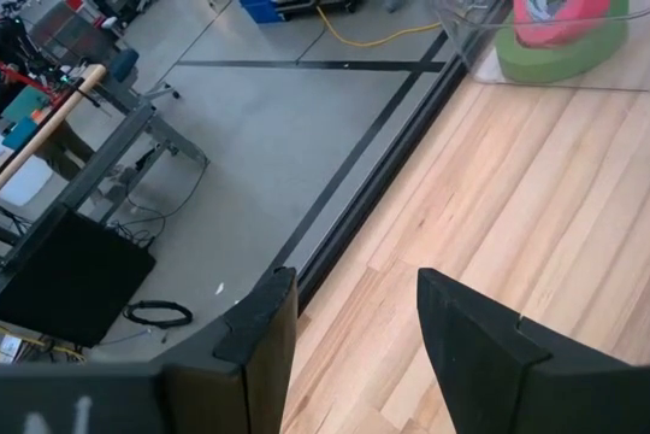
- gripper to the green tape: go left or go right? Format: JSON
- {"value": "right"}
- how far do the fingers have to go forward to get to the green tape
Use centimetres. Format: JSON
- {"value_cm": 33.7}
